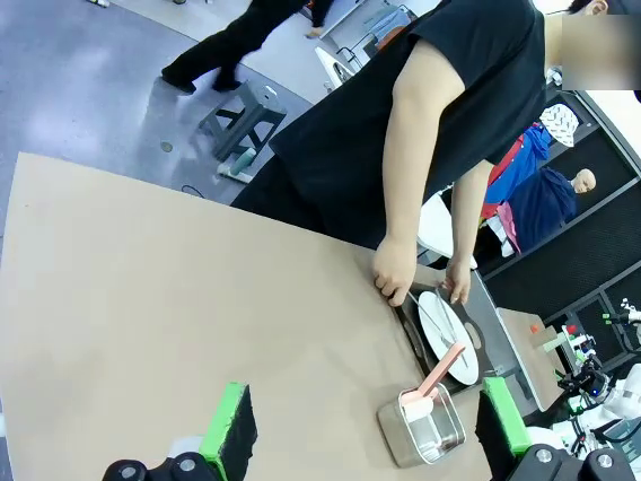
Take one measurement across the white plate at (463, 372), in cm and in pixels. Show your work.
Real size ≈ 25.1 cm
Opposite edges: (425, 291), (471, 384)
Size in the image = √((471 − 425)² + (384 − 291)²) = 104 px
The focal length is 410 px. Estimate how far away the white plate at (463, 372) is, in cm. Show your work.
Distance from the camera = focal length × real size / size in the image = 410 × 25.1 / 104 = 99.0 cm
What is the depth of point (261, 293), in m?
0.583
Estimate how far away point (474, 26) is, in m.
0.615
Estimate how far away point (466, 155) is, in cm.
81.6
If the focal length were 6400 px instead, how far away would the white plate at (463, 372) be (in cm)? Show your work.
Distance from the camera = focal length × real size / size in the image = 6400 × 25.1 / 104 = 1544.6 cm
